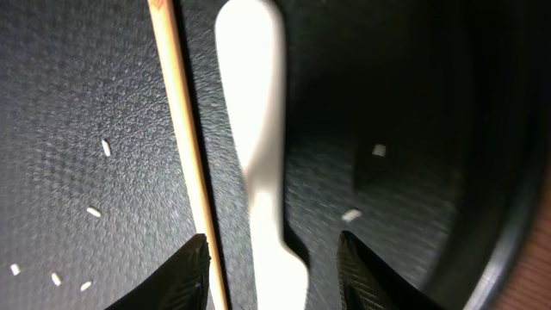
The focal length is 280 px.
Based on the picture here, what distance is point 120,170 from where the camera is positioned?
12.1 centimetres

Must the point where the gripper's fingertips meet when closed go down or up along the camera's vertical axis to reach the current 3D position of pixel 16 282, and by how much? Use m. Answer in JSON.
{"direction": "down", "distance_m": 0.033}

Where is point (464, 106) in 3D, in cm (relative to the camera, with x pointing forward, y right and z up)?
(10.3, 7.1, 1.8)

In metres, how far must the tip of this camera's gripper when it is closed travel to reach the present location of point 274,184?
0.031

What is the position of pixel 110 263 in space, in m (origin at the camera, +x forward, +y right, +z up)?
(0.137, -0.080, -0.054)

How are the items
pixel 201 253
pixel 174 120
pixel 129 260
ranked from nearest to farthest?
pixel 201 253 → pixel 174 120 → pixel 129 260

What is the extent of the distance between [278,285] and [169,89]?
0.101 m

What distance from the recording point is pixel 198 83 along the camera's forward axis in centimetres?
10.7

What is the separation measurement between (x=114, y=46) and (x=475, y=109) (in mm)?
138

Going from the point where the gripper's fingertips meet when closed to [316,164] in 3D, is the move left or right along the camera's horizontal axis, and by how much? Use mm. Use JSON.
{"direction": "right", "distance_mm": 18}

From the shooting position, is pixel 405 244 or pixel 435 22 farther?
pixel 405 244

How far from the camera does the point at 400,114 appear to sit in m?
0.105

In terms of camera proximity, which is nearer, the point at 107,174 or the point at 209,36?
the point at 209,36

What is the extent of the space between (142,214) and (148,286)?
68 millimetres

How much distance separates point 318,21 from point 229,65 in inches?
1.39

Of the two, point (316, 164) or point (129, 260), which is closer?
point (316, 164)

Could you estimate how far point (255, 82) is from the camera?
0.338 ft

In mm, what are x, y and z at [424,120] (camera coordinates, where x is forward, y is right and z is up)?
(105, 57, 13)

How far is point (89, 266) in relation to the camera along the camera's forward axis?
0.456 feet

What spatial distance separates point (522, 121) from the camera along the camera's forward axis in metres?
0.104

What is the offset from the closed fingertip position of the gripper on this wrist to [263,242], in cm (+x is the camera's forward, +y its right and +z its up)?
(3.1, -0.4, -0.5)

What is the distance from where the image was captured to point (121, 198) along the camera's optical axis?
0.125 meters

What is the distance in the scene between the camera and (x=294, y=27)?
98 mm

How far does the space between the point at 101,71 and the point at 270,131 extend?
0.232 ft

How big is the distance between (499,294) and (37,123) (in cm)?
22.0

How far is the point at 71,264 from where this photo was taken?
139 millimetres

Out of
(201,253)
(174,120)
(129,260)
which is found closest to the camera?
(201,253)
